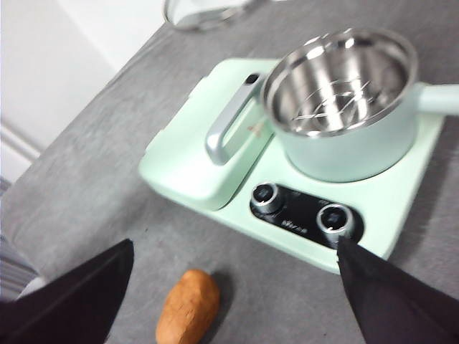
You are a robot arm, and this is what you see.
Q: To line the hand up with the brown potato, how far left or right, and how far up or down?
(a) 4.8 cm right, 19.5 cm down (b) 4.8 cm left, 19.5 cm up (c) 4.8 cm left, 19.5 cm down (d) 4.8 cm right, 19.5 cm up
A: c
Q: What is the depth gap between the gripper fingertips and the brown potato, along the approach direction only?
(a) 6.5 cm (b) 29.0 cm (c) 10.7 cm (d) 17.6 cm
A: d
